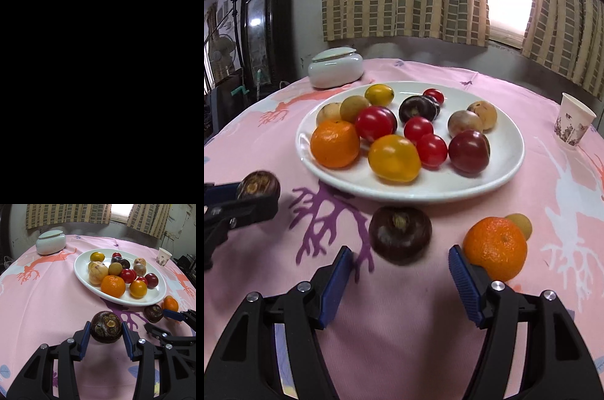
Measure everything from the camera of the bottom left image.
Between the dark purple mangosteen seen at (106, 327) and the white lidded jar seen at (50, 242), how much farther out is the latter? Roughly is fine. 16 cm
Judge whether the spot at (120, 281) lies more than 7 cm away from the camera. Yes
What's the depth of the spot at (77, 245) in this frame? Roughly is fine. 35 cm
